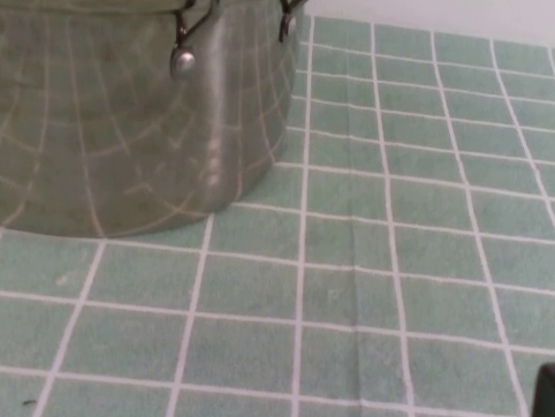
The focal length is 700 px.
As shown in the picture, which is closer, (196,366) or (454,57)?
(196,366)

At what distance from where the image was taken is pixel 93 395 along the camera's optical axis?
0.289m

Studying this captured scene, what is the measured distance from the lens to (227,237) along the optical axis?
0.373 metres

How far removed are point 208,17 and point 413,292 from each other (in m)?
0.171

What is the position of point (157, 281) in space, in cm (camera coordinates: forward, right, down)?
(34.2, -5.8, 3.6)

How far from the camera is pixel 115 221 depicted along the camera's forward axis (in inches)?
13.97

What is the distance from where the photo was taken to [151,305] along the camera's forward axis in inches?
13.01

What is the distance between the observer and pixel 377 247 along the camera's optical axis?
38.4 cm

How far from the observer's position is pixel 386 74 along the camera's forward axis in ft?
1.774

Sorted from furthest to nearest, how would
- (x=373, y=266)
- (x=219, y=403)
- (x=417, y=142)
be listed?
(x=417, y=142) > (x=373, y=266) > (x=219, y=403)

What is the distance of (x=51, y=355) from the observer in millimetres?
301

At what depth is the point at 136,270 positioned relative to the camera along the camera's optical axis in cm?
34.7

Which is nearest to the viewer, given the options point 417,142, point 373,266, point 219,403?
point 219,403

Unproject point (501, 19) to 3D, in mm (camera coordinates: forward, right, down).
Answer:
(607, 194, -164)

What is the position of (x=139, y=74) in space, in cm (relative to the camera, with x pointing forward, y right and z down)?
(30.5, -5.9, -5.7)

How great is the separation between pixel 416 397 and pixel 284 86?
7.26 inches

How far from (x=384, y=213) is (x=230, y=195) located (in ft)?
0.299

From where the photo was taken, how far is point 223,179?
1.237 ft

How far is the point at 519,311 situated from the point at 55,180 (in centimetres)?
24.1

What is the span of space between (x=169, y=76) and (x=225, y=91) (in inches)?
1.39

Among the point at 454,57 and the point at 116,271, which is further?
the point at 454,57

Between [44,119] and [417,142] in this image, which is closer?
[44,119]

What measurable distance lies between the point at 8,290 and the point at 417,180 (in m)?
0.246
